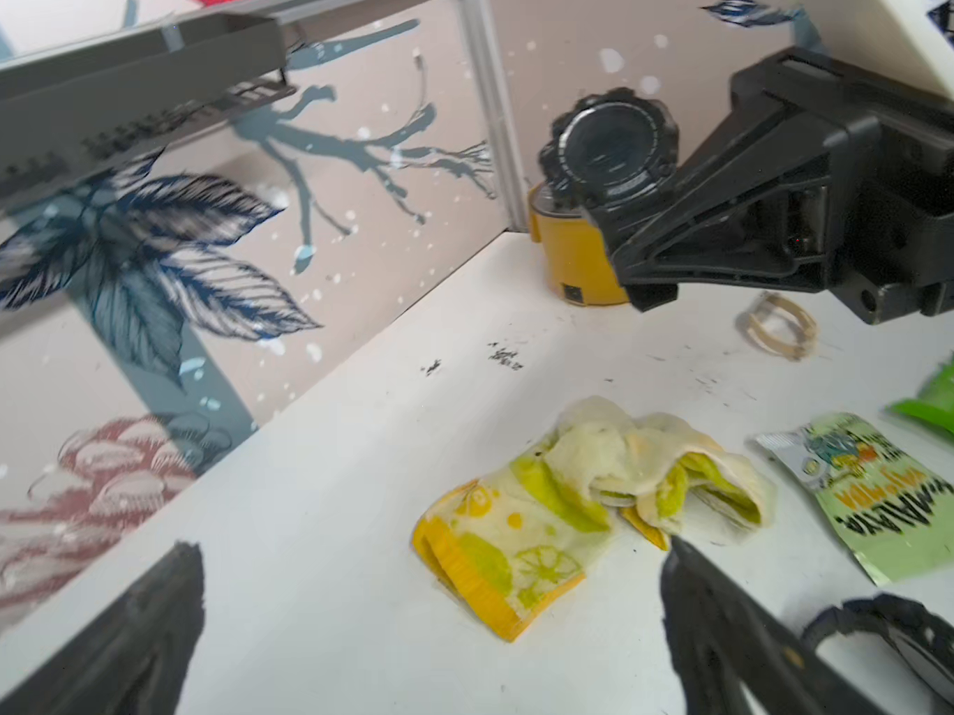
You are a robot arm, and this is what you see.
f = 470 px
my fingertips and the cloth at (557,512): how far apart? (in mm)
Answer:
306 mm
my fingertips and the black watch at (610,148): how far apart? (in mm)
Answer:
167 mm
